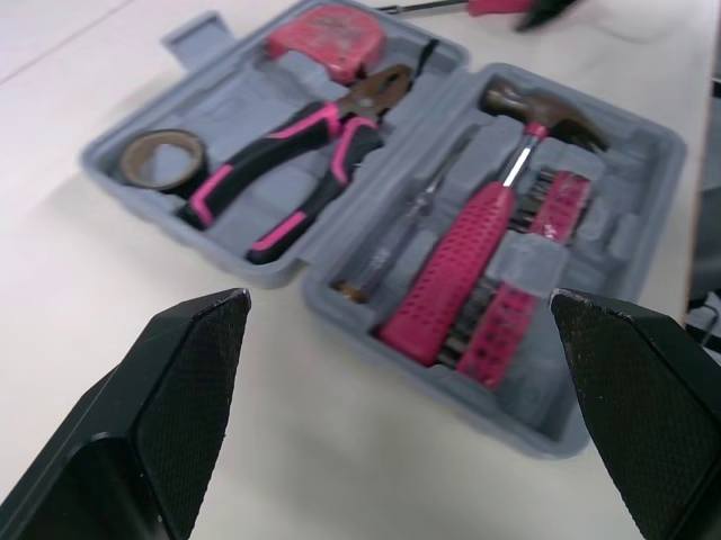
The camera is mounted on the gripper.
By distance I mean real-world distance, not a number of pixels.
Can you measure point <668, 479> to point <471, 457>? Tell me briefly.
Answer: Close to 10 cm.
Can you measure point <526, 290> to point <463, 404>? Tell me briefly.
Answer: Close to 6 cm.
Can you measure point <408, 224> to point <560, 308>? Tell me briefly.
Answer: Close to 11 cm.
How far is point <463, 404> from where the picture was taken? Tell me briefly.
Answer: Around 15 cm.
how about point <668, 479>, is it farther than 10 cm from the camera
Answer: No.
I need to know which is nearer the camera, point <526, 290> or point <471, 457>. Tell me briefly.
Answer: Point <471, 457> is in front.
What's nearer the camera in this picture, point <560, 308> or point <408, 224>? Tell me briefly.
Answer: Point <560, 308> is nearer.
